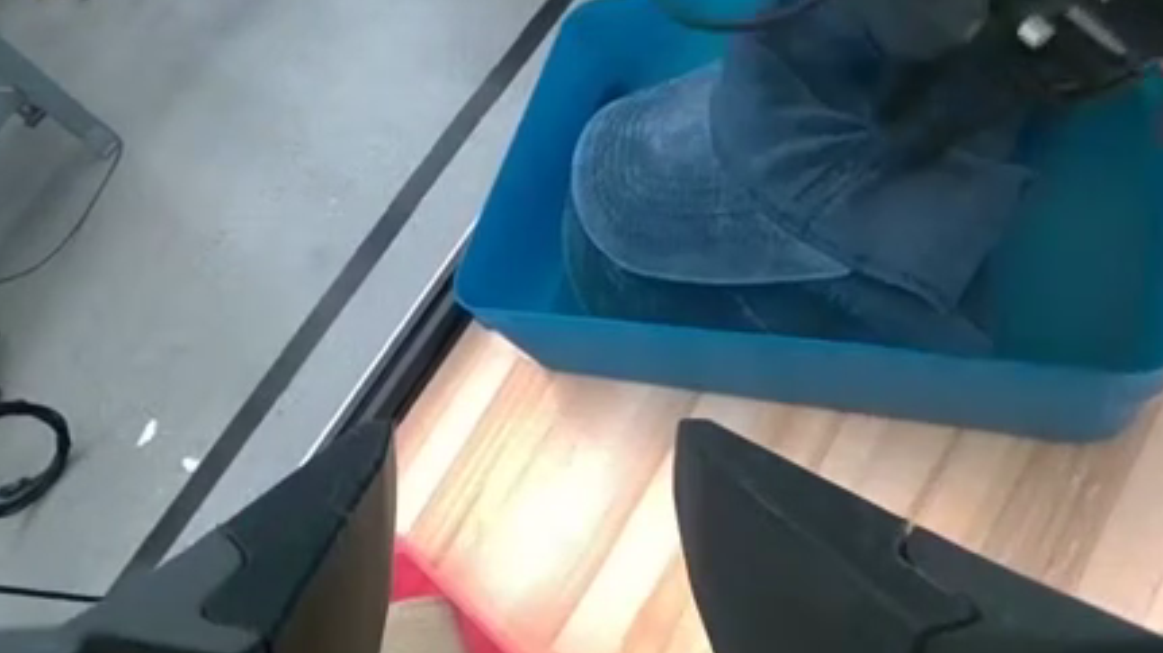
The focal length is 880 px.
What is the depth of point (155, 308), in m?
2.061
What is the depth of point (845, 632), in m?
0.067
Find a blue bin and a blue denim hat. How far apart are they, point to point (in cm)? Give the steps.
Blue bin: at (1086, 290), depth ≈ 32.1 cm
Blue denim hat: at (751, 182), depth ≈ 32.0 cm
Difference in the image plane ≈ 13.1 cm
Depth difference = 32.1 - 32.0 = 0.1 cm
Straight-line distance = sqrt(difference in the image plane^2 + depth difference^2) = sqrt(13.1^2 + 0.1^2) = 13.1 cm
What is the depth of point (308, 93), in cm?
226.2
